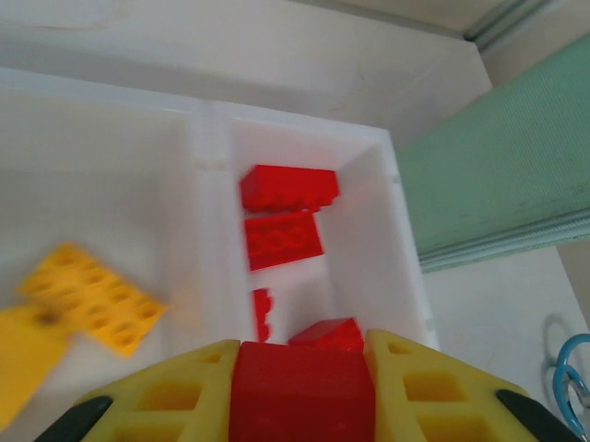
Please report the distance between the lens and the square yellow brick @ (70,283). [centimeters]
I'd estimate 17.6 centimeters.
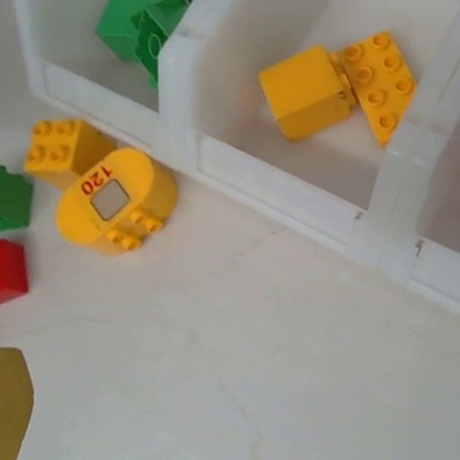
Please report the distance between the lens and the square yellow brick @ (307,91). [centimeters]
I'd estimate 28.9 centimeters.
